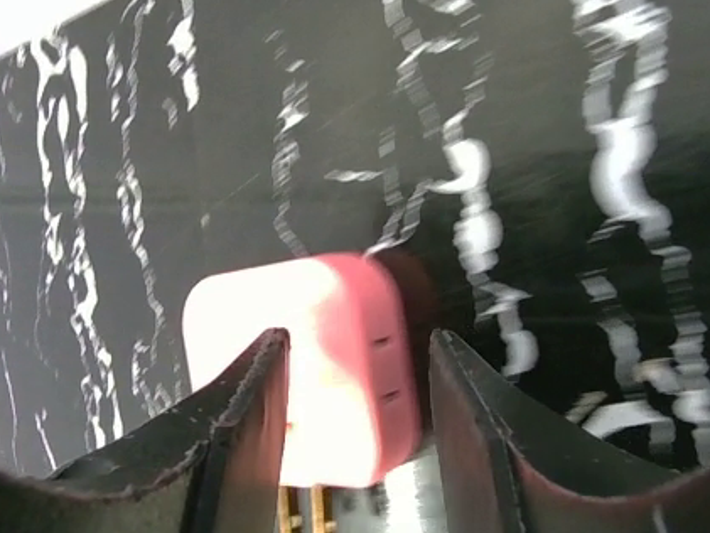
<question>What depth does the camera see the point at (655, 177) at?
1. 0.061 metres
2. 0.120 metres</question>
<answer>2</answer>
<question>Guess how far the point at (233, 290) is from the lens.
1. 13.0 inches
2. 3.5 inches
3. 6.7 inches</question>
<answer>3</answer>
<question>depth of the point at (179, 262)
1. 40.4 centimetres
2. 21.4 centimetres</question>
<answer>2</answer>
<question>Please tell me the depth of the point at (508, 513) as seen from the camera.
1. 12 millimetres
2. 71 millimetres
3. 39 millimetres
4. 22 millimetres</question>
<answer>2</answer>
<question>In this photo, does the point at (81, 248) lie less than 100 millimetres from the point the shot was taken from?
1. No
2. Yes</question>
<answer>1</answer>
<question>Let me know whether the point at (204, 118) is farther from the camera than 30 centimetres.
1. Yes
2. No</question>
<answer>2</answer>
